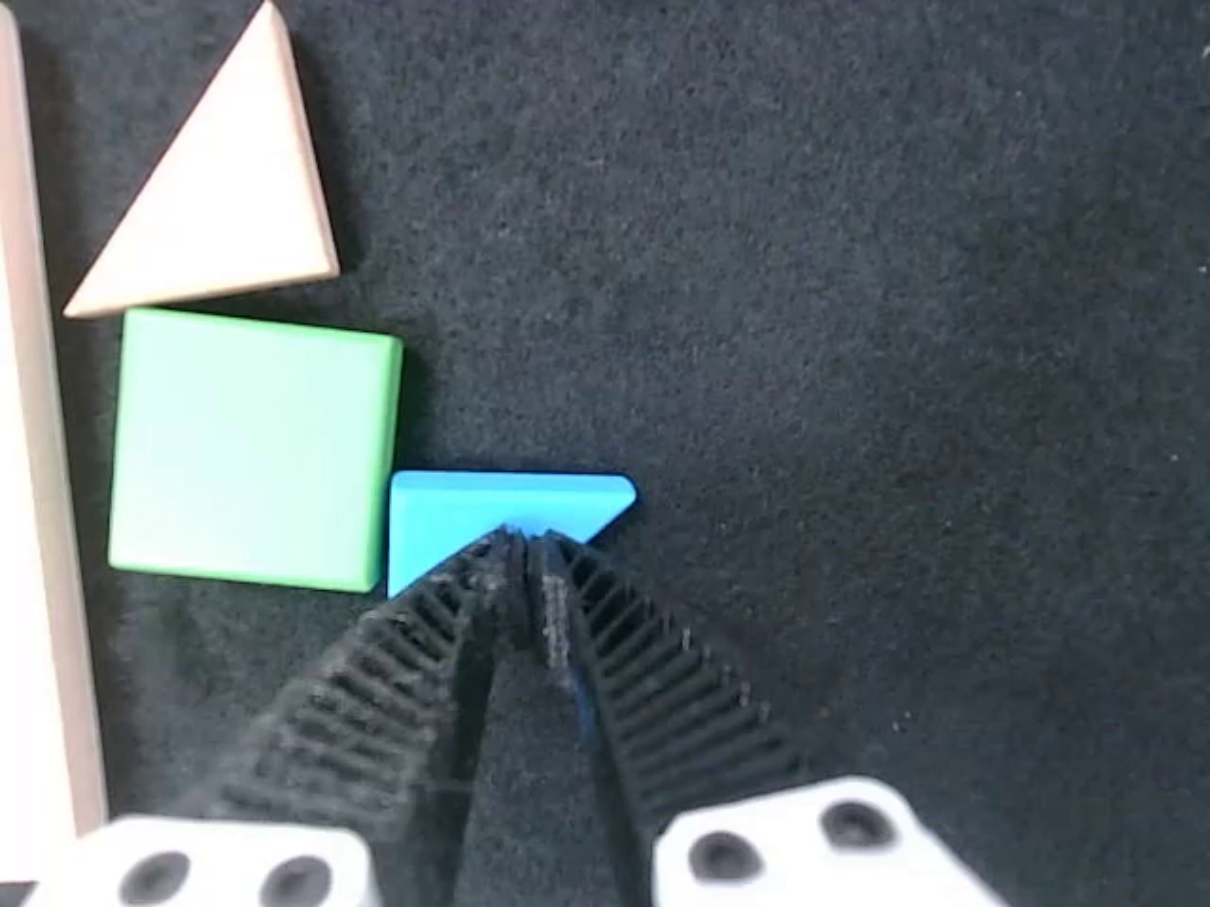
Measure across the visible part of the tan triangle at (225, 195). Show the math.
True size ≈ 2.7 cm
Endpoints: (165, 156), (337, 267)
Size in pixels = √((337 − 165)² + (267 − 156)²) = 205 px
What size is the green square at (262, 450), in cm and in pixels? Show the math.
True size ≈ 3.7 cm
Endpoints: (117, 437), (390, 463)
Size in pixels = √((390 − 117)² + (463 − 437)²) = 274 px
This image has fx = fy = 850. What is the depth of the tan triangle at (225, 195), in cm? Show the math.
Depth = focal length × true size ÷ size in pixels = 850 × 2.7 ÷ 205 = 11.2 cm
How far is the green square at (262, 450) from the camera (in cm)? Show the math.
Depth = focal length × true size ÷ size in pixels = 850 × 3.7 ÷ 274 = 11.5 cm
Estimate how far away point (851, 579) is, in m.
0.14
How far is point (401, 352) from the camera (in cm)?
12.1
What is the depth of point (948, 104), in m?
0.13
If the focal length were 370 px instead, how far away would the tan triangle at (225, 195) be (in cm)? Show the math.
Depth = focal length × true size ÷ size in pixels = 370 × 2.7 ÷ 205 = 4.9 cm
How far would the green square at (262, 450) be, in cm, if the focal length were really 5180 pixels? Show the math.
Depth = focal length × true size ÷ size in pixels = 5180 × 3.7 ÷ 274 = 69.9 cm
